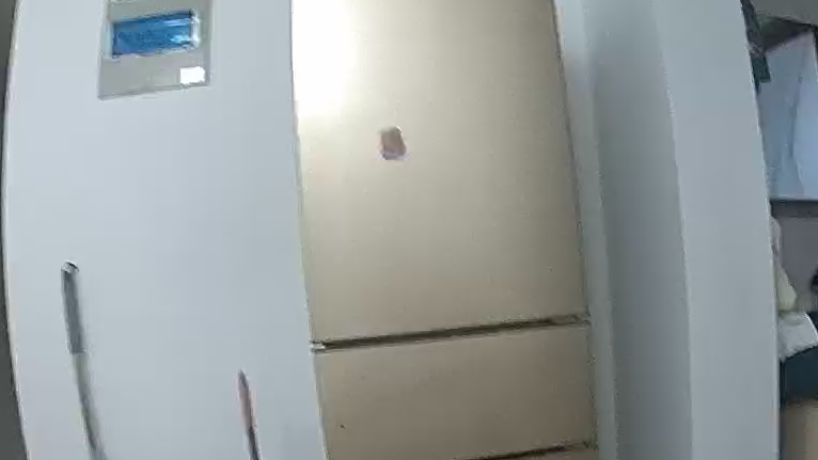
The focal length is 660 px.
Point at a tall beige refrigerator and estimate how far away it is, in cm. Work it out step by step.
Pixel: (440, 219)
Endpoints: (309, 299), (581, 274)
Apparent size = sqrt((581 - 309)^2 + (299 - 274)^2) = 273 px
True size ≈ 51.3 cm
Depth = focal length * true size / apparent size = 660 * 51.3 / 273 = 124.0 cm
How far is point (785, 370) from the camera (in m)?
1.472
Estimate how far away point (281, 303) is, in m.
1.620
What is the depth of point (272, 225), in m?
1.606
